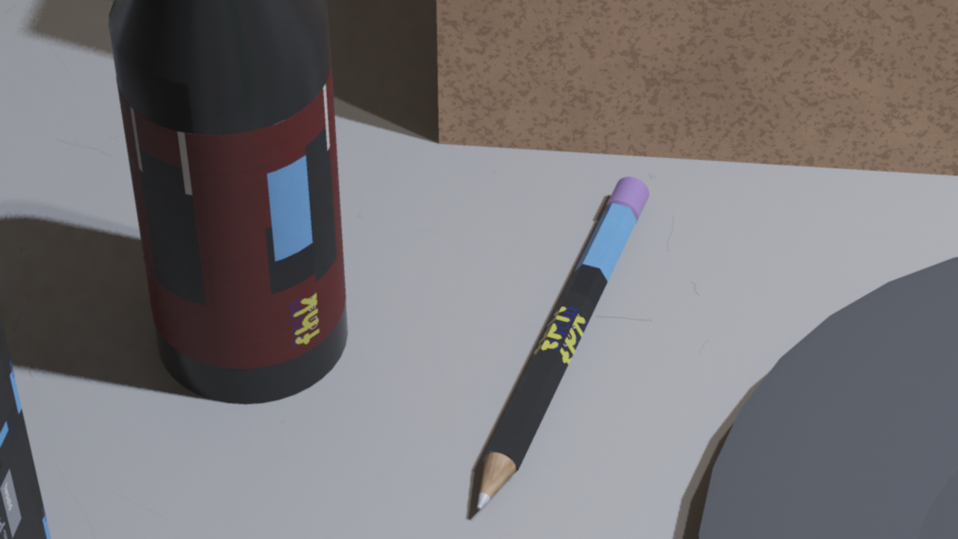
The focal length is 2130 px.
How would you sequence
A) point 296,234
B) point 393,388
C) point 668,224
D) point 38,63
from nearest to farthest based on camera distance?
1. point 296,234
2. point 393,388
3. point 668,224
4. point 38,63

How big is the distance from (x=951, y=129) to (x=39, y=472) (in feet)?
0.984

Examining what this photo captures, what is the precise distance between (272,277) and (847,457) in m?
0.165

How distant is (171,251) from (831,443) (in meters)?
0.189

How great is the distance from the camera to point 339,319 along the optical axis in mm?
618

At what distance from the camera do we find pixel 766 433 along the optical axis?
58.8 centimetres

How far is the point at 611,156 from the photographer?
69.2cm

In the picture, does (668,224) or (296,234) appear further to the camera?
(668,224)

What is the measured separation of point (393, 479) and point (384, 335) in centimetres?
5.6

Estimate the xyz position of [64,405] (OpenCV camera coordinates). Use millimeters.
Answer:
(-119, 39, 615)

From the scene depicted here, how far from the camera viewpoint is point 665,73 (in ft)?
2.190

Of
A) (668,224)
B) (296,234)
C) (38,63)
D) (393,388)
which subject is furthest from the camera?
(38,63)

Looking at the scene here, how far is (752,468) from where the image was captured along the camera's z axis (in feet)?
1.900

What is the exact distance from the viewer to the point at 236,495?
23.26 inches

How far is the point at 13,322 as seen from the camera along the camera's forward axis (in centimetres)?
63.9

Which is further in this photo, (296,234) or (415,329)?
(415,329)

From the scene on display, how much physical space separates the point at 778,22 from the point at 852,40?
0.024 meters

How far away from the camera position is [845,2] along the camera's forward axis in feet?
2.107

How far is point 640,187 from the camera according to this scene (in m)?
0.667

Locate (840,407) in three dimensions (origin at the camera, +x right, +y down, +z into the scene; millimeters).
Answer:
(101, 39, 598)

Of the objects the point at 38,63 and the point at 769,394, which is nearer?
the point at 769,394

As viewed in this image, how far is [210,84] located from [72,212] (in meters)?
0.157

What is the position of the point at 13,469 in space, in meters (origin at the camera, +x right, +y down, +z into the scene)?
(-0.112, 0.048, 0.510)
